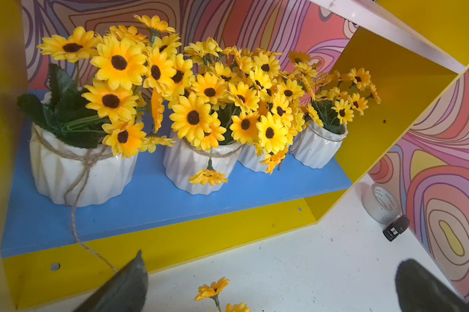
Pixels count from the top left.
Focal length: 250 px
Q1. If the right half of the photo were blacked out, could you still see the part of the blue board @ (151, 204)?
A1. yes

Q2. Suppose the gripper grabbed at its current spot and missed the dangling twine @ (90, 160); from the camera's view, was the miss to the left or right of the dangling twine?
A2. right

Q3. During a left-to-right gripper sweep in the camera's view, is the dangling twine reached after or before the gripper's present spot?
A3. before

